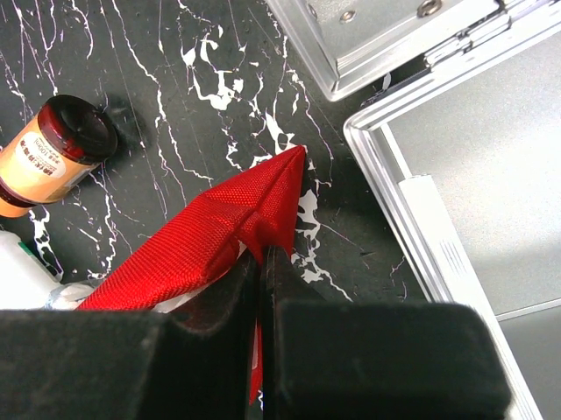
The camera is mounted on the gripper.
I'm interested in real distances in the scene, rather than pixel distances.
Between the spot at pixel (507, 70) and the spot at pixel (379, 213), the distance is 9.6 cm.
Of the pair the spot at pixel (39, 45) and the spot at pixel (507, 70), the one farther out is the spot at pixel (39, 45).
The camera depth at the spot at pixel (416, 78) is 7.3 cm.
Of the spot at pixel (379, 213) and the spot at pixel (98, 241), the camera is farther from the spot at pixel (98, 241).
